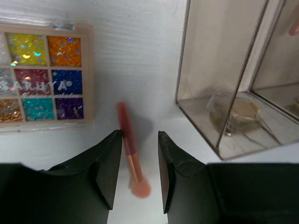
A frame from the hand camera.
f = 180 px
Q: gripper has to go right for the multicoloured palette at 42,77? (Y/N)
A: N
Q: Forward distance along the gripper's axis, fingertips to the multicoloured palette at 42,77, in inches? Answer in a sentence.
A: Measured along the approach axis, the fingertips are short of the multicoloured palette at 42,77 by 0.2 in.
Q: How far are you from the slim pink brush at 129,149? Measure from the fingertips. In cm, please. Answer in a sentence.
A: Measured at the fingertips, my distance to the slim pink brush at 129,149 is 2.4 cm.
